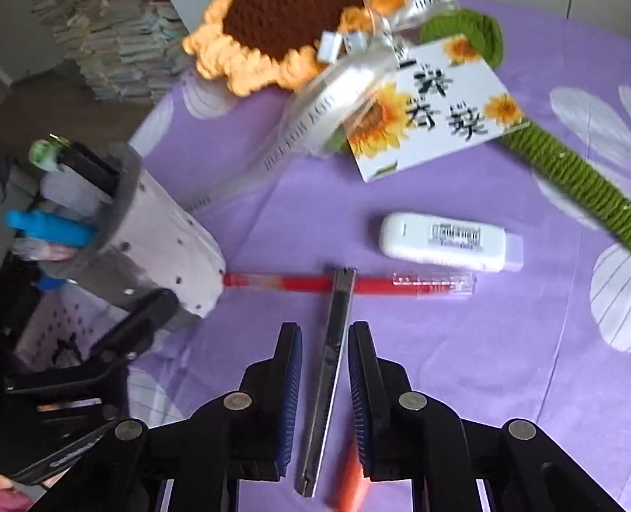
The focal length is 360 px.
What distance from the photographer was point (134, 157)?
0.144 metres

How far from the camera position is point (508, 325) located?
0.167 m

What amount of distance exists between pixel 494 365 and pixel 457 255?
0.061 meters

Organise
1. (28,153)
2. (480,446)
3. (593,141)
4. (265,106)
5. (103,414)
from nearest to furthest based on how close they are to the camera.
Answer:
(480,446) < (103,414) < (593,141) < (265,106) < (28,153)

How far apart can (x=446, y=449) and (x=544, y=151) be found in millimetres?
186

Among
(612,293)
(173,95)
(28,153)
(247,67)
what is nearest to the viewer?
(612,293)

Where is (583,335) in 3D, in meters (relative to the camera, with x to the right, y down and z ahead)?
(0.144, 0.045, 0.152)

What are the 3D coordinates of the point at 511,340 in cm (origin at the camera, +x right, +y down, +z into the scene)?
(10.1, 4.5, 16.4)

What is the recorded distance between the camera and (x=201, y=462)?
0.199 feet

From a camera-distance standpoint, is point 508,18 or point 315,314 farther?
point 508,18

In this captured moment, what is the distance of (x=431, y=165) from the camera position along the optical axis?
21.5 cm

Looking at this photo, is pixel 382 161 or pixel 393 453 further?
pixel 382 161

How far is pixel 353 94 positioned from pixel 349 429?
0.601 ft

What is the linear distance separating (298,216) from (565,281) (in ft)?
0.544

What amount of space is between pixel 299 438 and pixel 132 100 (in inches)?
59.14

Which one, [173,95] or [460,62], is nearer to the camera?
[460,62]

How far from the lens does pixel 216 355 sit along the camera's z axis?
20.1cm

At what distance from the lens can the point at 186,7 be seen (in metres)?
0.604

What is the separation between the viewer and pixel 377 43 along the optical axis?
202 mm

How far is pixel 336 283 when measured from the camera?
19.5cm

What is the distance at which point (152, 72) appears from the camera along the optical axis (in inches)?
40.21

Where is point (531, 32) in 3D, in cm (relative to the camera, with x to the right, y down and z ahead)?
(20.1, -20.7, 24.2)

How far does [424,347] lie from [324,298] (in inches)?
2.41
